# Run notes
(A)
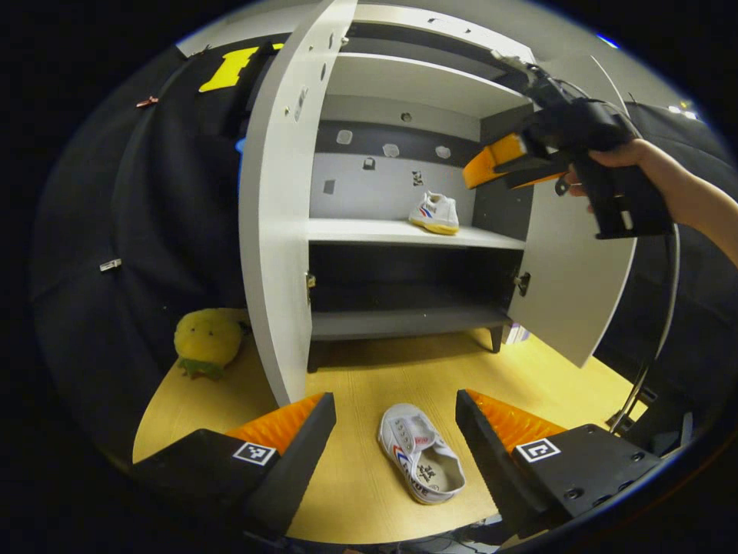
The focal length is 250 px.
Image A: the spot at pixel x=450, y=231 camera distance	16.9 inches
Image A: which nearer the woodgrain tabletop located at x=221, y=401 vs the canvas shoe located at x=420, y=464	the canvas shoe
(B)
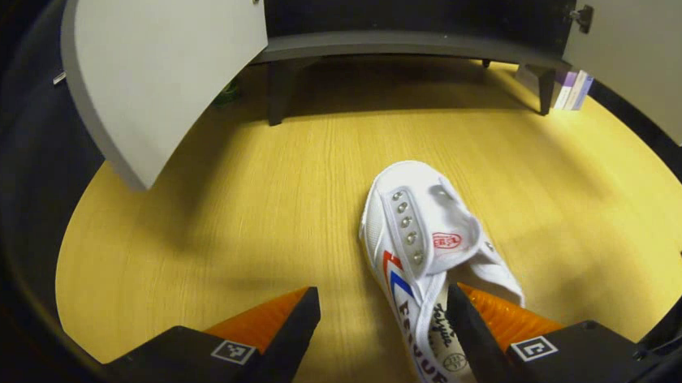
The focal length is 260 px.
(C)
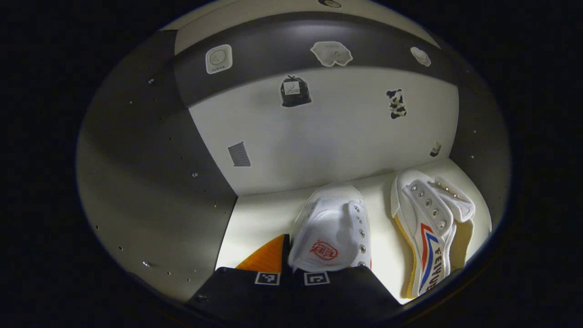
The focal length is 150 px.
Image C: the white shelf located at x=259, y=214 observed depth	8.2 inches
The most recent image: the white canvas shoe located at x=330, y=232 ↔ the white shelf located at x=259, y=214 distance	5.2 inches
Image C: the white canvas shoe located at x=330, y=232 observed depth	4.1 inches
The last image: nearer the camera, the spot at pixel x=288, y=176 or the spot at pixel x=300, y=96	the spot at pixel x=300, y=96
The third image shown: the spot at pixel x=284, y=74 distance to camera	5.1 inches
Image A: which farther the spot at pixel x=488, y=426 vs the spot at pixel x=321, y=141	the spot at pixel x=321, y=141
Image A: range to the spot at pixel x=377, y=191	23.5 inches
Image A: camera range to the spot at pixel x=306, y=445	3.4 inches
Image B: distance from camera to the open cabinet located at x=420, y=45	9.3 inches
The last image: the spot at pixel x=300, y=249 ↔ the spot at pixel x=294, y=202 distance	4.9 inches
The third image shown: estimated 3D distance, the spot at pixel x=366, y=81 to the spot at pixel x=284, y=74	3.8 inches
